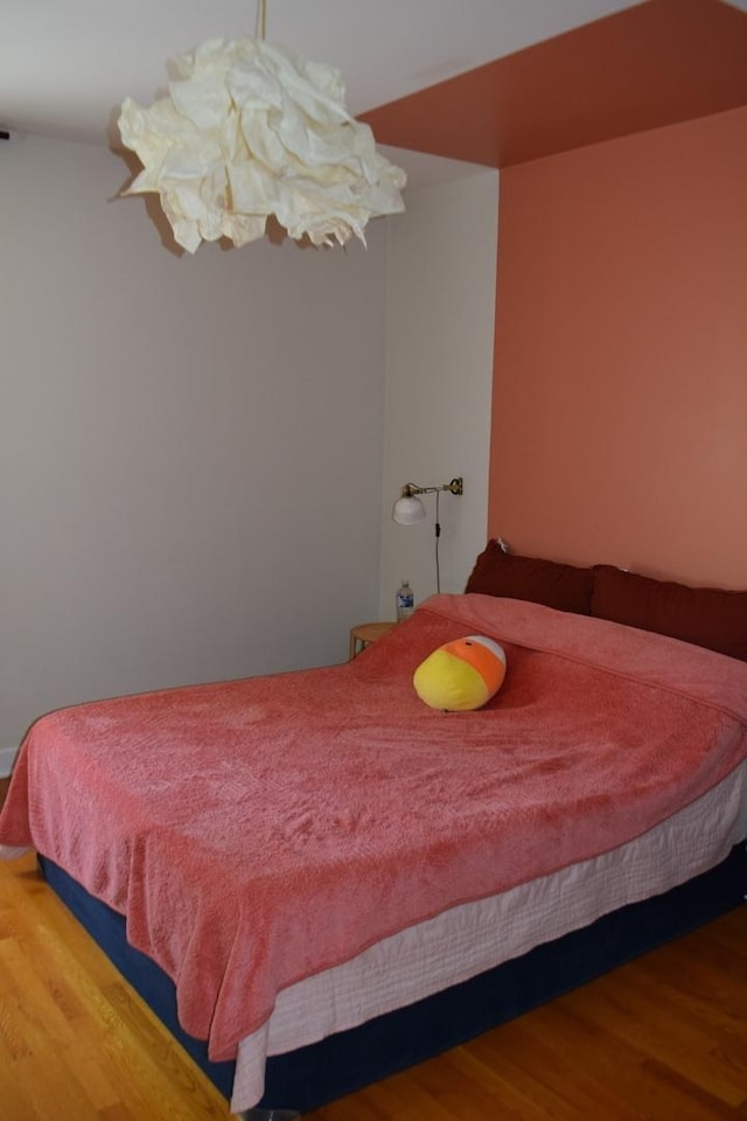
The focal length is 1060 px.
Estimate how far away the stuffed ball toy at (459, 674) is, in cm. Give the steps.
Edge pixels: (413, 674), (505, 674)
Actual span ~ 29.7 cm
Span in the image = 505 - 413 = 92 px
Distance = focal length * actual span / span in the image = 1060 * 29.7 / 92 = 342.2 cm
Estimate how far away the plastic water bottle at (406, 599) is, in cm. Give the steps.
Edge pixels: (404, 581), (404, 619)
Actual span ~ 17.3 cm
Span in the image = 619 - 581 = 38 px
Distance = focal length * actual span / span in the image = 1060 * 17.3 / 38 = 482.6 cm
